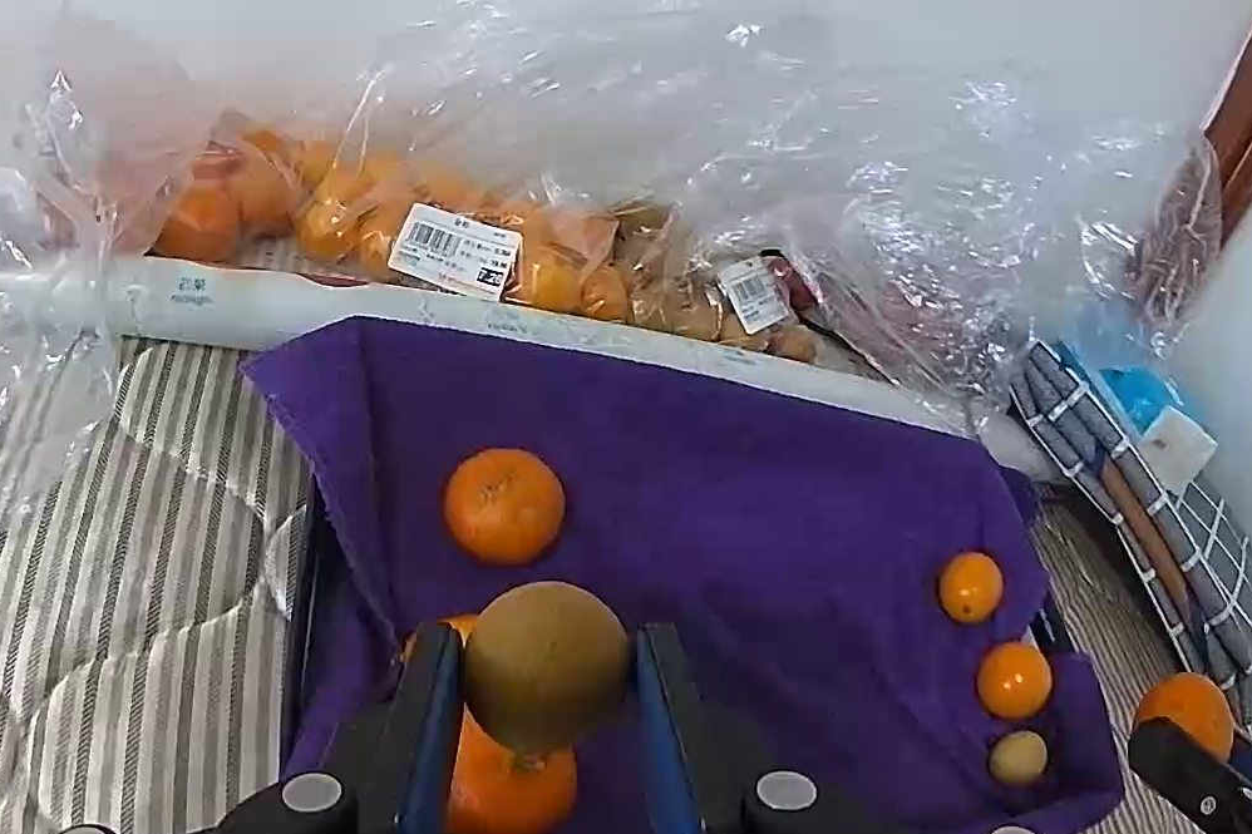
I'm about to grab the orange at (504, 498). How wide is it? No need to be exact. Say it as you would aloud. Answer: four centimetres
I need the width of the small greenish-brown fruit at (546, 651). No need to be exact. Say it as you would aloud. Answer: three centimetres
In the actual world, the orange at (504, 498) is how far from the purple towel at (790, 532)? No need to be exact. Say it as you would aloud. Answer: fourteen centimetres
